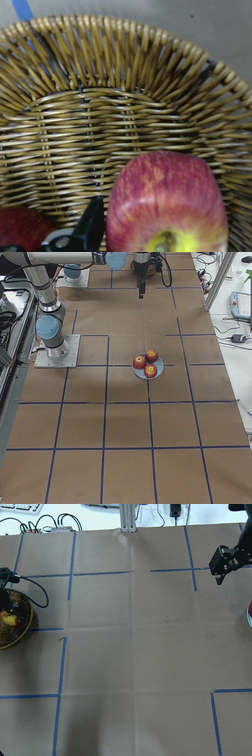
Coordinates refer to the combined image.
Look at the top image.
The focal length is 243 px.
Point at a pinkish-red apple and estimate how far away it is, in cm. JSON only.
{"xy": [165, 199], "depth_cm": 11.1}
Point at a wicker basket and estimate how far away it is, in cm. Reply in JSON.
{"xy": [140, 104], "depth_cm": 15.8}
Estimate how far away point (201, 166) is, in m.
0.128
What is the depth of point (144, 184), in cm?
11.5
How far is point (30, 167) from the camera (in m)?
0.167
